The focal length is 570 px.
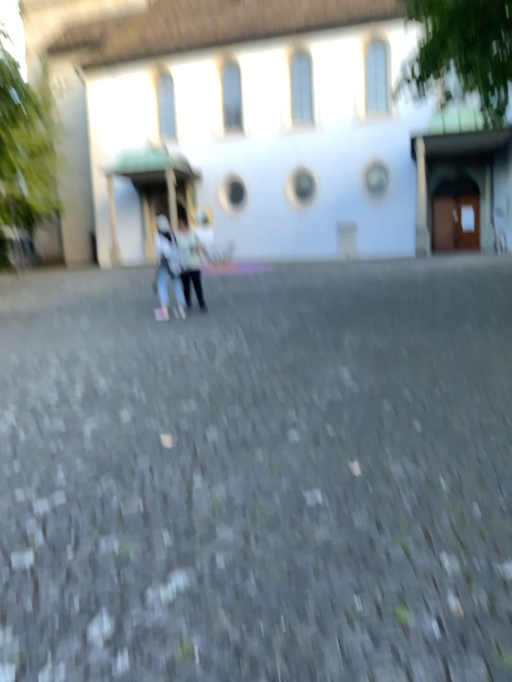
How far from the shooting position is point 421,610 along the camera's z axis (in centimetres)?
197

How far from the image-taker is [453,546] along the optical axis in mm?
2342

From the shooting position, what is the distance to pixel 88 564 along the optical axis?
2424mm

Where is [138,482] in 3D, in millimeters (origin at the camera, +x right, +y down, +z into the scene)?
(-661, 846, 3254)

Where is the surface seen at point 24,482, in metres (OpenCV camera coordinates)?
(-1.37, 0.88, 3.40)

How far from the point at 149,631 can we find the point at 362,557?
2.89 ft

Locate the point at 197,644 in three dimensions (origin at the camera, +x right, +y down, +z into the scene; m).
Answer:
(-0.19, 1.03, 1.89)

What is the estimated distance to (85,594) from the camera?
2219 millimetres

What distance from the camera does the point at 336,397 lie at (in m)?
4.66

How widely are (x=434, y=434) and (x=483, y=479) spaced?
0.74 meters

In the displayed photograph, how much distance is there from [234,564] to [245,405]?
7.51 ft

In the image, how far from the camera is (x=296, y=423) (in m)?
4.09

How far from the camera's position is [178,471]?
133 inches

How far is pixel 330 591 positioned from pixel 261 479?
1.10 meters

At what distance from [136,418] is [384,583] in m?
2.72

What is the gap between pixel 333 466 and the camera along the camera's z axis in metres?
3.29

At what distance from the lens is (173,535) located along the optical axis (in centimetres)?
262
